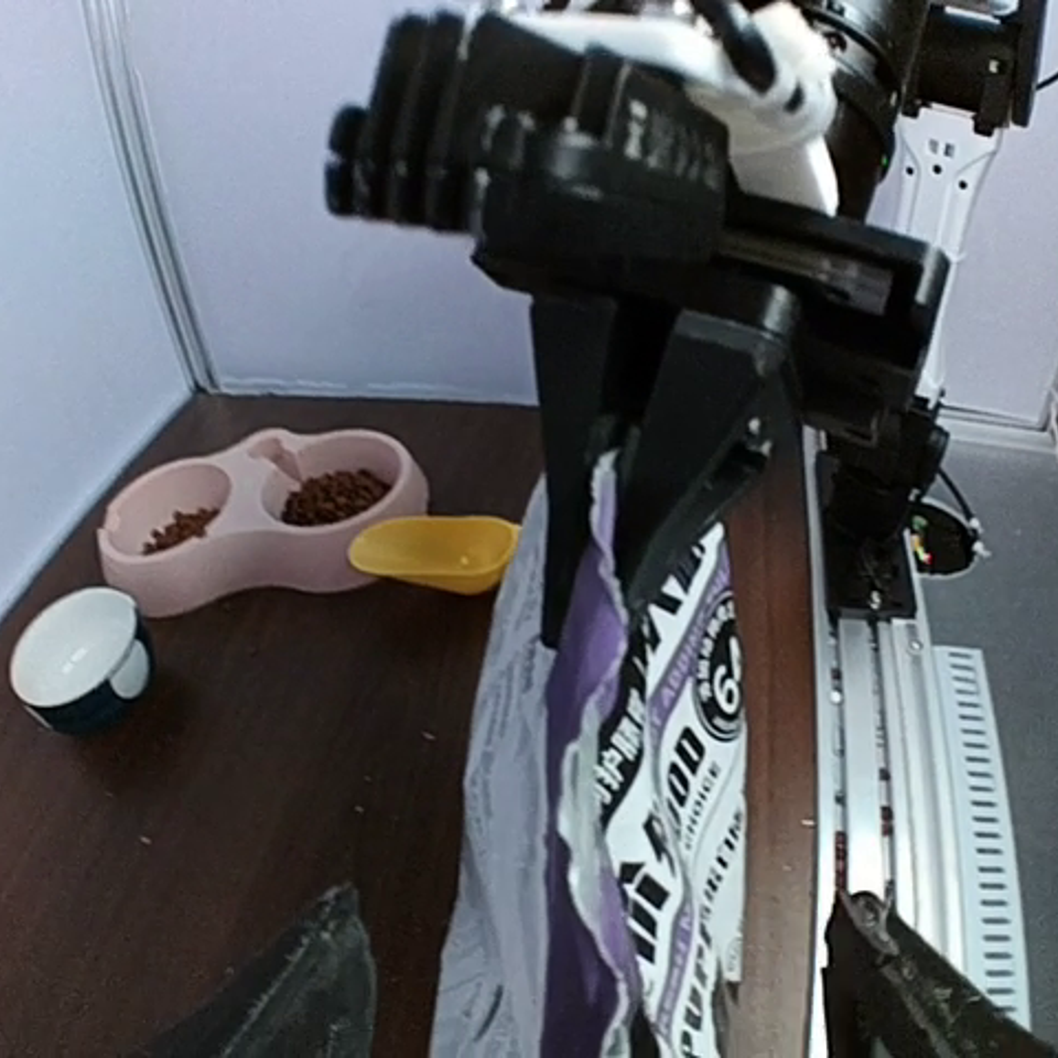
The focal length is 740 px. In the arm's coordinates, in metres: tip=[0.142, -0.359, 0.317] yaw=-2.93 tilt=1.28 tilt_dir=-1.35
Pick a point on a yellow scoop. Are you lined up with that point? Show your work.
Yellow scoop: at (461, 556)
Going straight down, the gripper lands at: (599, 936)
Offset right in the image ≈ -0.111 m
Offset up in the image ≈ 0.361 m
Image right, in the arm's axes = (cos(yaw), sin(yaw)) = (cos(-2.93), sin(-2.93)) = (-0.978, -0.210)
Image up, in the arm's axes = (-sin(yaw), cos(yaw)) = (0.210, -0.978)
Move = offset right × image right + offset up × image up = -0.111 × (-0.978, -0.210) + 0.361 × (0.210, -0.978) = (0.184, -0.330) m
Target = tip + move = (0.142, -0.359) + (0.184, -0.330) = (0.326, -0.689) m
Length of the move = √(0.184² + (-0.330)²) = 0.378 m
Lined up (within 0.02 m)? 0.378 ≥ 0.02, so no
